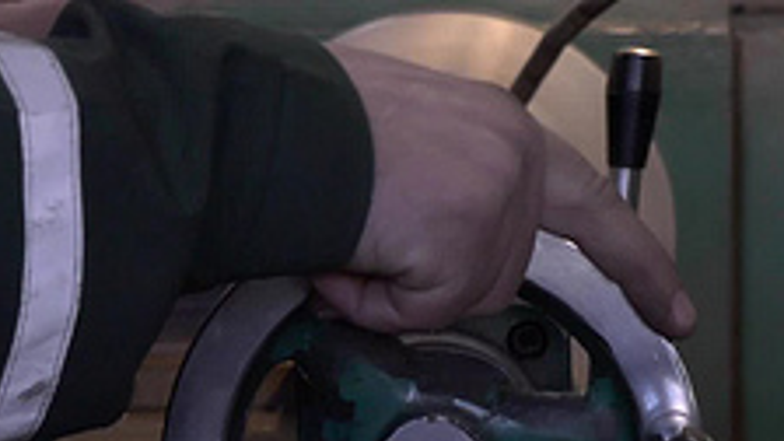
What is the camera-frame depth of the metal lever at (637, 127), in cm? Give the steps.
Edges: (638, 47), (630, 206)
Real span across the line of sight ≈ 6.3 cm
Span in pixels = √((638 - 630)² + (206 - 47)²) = 159 px
Focal length ≈ 3760 px
Distance from the camera = focal length · real span / span in pixels = 3760 · 6.3 / 159 = 149.0 cm
